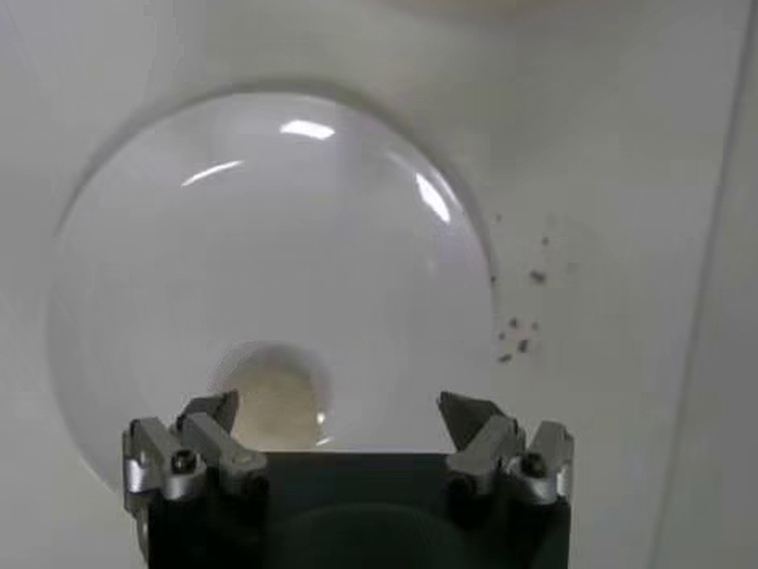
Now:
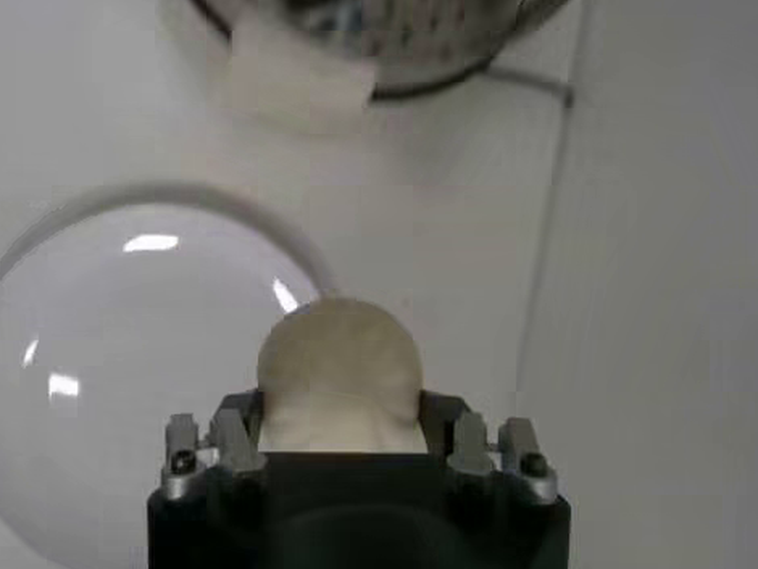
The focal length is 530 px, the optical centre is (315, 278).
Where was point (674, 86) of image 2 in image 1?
out of view
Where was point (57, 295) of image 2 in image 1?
[149, 206]
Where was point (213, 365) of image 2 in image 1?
[330, 294]
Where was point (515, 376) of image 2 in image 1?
[692, 315]
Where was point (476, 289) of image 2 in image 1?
[643, 206]
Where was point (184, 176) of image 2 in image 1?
[293, 67]
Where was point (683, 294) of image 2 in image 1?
out of view
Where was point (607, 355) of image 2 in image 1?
out of view
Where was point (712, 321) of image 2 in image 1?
out of view
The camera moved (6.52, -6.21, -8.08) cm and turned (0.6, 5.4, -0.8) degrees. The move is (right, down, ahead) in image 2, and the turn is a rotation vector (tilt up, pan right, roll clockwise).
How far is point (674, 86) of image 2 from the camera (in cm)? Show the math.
Match in image 1: out of view, so can't triangulate
Depth: about 42.8 cm
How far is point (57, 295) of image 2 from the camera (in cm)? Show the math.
Match in image 1: (149, 206)
Lens distortion: small
With the camera's turn undone = (149, 206) rotated by (-0.6, -5.4, 0.8) degrees = (94, 206)
Disparity in y = 206 - 295 = -89 px
Pixels from centre = 206 - 278 = -72 px
Depth = (focal length * move down - pixels from centre * move ahead) / disparity = (530 * (-6.21) - (-72) * (-8.08)) / (-89) = (-3291.3 - 581.76) / (-89) = -3873.06 / (-89) = 43.5 cm
